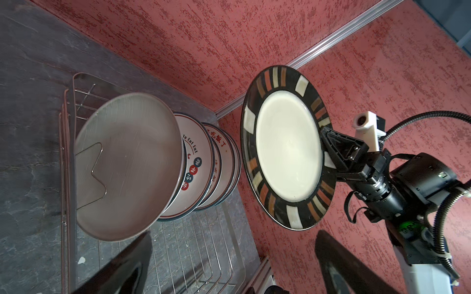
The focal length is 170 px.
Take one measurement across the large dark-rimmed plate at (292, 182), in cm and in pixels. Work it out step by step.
Actual span ≈ 21.3 cm
Edge pixels: (279, 65), (295, 230)
Span in pixels = √((295 - 279)² + (230 - 65)²) = 166 px
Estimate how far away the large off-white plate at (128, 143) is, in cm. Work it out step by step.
Actual span ≈ 19.8 cm
Edge pixels: (126, 94), (131, 236)
Span in pixels = √((131 - 126)² + (236 - 94)²) = 142 px
Distance = focal length · actual span / span in pixels = 170 · 19.8 / 142 = 23.7 cm
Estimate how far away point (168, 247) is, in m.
0.38
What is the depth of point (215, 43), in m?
0.58
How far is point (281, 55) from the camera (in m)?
0.75
